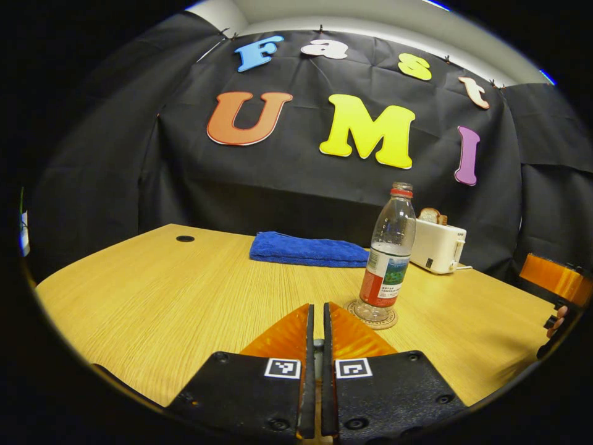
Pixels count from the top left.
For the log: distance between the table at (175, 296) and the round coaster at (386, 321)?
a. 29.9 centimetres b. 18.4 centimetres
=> a. 29.9 centimetres
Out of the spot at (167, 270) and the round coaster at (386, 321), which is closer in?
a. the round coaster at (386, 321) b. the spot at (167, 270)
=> a. the round coaster at (386, 321)
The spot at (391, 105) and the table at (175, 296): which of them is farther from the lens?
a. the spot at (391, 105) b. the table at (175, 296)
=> a. the spot at (391, 105)
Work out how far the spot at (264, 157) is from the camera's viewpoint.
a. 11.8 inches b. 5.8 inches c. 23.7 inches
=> c. 23.7 inches
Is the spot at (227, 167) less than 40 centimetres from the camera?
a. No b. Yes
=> a. No
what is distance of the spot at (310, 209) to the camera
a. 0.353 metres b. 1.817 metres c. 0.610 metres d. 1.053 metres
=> c. 0.610 metres
